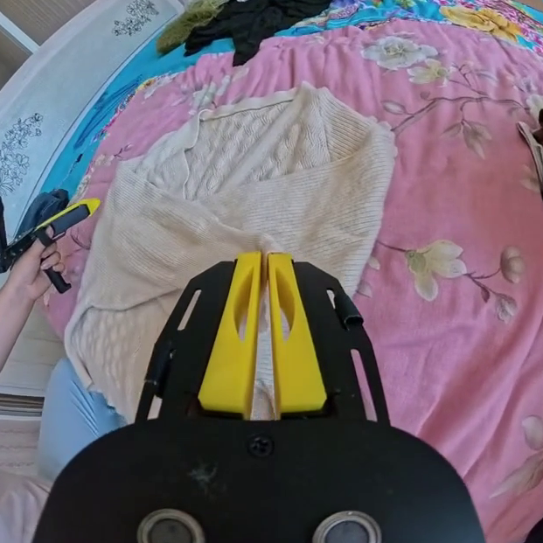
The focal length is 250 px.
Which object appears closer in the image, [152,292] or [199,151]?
[152,292]

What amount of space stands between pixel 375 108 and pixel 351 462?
360 mm

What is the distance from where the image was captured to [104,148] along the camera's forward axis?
577 millimetres

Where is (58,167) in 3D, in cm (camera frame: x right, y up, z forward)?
(-94.9, 44.9, 78.3)

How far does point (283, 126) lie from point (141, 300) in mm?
318

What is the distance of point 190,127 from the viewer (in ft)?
1.33

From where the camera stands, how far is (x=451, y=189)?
7.92 inches

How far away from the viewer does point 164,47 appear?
2.367 ft

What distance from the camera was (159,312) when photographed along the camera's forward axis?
0.30 meters

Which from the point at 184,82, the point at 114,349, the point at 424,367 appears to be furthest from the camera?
the point at 184,82

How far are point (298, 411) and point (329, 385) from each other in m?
0.01

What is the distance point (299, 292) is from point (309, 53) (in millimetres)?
479

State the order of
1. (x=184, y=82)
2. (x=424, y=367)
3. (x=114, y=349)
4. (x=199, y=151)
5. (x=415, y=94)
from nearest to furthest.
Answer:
(x=424, y=367) → (x=415, y=94) → (x=114, y=349) → (x=199, y=151) → (x=184, y=82)

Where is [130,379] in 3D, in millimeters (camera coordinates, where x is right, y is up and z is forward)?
(-188, -147, 284)

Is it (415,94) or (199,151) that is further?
(199,151)

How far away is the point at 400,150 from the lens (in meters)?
0.24

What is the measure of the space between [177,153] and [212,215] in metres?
0.20

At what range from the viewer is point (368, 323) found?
20.1 centimetres

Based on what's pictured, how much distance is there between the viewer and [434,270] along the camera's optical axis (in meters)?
0.19

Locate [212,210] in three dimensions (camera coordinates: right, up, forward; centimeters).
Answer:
(-7.6, 7.9, 30.8)

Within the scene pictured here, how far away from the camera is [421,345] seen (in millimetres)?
178

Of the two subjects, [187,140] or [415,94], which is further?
[187,140]

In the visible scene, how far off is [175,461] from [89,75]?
1.53 meters
